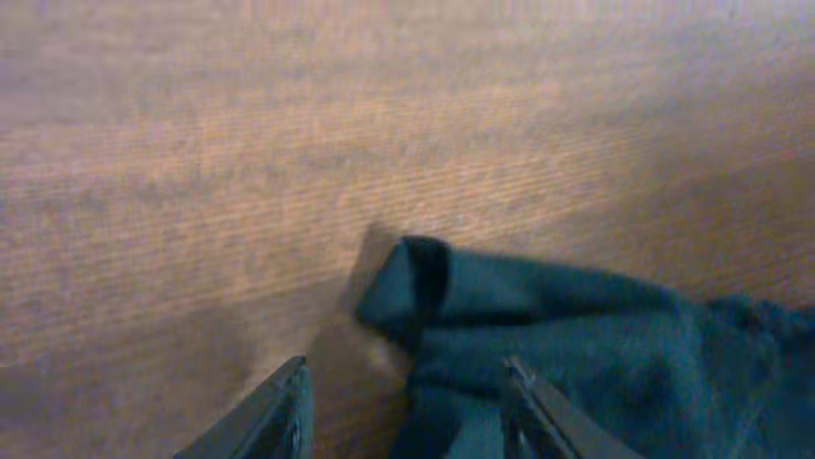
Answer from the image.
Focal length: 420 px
Query: Where does the cloth seen at (x=685, y=374) sit, left or right, with respect to the gripper?
Result: right
Query: how much further does the gripper need to advance to be level with the cloth seen at (x=685, y=374)
Give it in millimeters.
Result: 26mm
